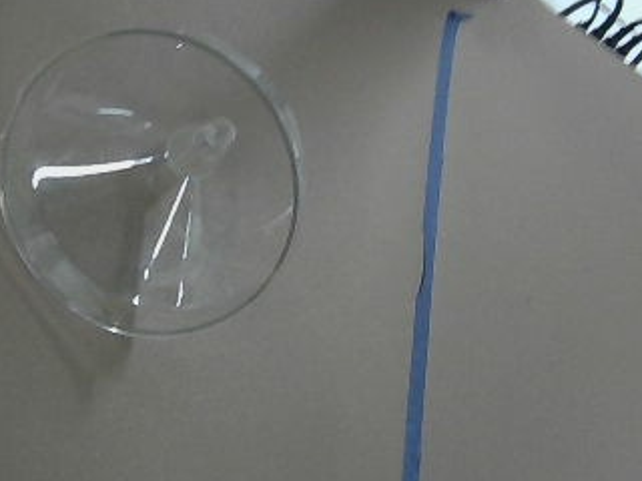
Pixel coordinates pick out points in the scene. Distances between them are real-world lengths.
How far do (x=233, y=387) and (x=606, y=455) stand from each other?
23.2cm

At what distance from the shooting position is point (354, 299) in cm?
44.0

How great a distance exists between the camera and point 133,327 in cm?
36.8

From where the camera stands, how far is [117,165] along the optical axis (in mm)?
385

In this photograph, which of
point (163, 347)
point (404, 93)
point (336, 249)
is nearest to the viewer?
point (163, 347)

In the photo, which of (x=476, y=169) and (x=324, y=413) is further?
(x=476, y=169)

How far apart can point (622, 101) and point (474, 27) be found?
0.14m

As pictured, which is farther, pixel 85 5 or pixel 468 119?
pixel 468 119

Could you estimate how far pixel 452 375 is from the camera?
1.521 feet

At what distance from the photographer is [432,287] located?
47.3cm

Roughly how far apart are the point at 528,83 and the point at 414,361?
215mm

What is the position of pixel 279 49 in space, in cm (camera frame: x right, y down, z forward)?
(-2.0, -9.6, 46.0)

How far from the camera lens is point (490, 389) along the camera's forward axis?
0.48 m

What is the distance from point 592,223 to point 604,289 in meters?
0.04

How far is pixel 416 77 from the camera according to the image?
51.4 centimetres

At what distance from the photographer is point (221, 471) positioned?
0.37m

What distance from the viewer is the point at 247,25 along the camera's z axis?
45.2 cm

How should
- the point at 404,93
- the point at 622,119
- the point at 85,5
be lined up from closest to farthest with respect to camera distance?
1. the point at 85,5
2. the point at 404,93
3. the point at 622,119

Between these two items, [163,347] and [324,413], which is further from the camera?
[324,413]

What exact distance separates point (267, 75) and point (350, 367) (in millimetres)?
145

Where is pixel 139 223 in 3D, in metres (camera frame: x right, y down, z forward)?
(-0.075, -0.007, 0.383)

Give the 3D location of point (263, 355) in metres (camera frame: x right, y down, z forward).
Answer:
(-0.025, 0.049, 0.402)

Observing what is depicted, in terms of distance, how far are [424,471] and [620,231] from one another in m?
0.23
